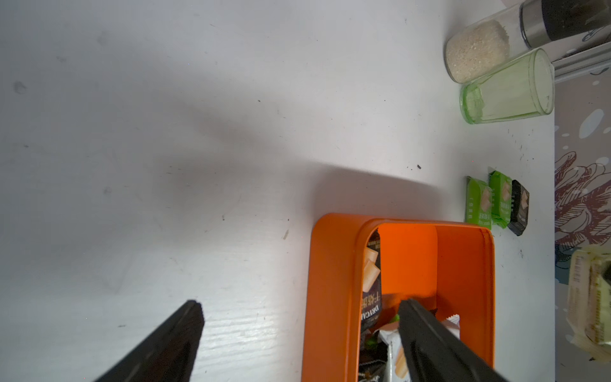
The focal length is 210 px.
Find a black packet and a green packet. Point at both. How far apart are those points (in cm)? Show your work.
Black packet: at (520, 196), depth ≈ 36.5 cm
Green packet: at (499, 182), depth ≈ 33.4 cm
Offset across the image ≈ 6.9 cm
Depth offset = 36.5 - 33.4 = 3.1 cm
Total distance = √(offset across the image² + depth offset²) = √(6.9² + 3.1²) = 7.6 cm
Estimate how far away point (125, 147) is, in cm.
12.8
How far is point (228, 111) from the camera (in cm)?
15.7
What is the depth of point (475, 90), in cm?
29.0
